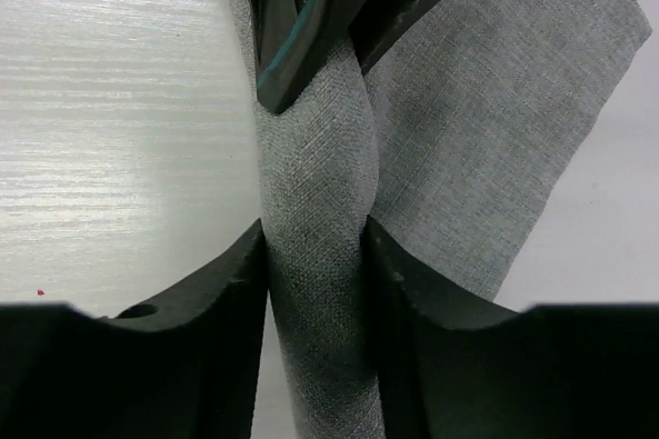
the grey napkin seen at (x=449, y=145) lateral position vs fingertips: Right: 5.3 centimetres
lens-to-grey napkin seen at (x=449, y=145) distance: 17.2 centimetres
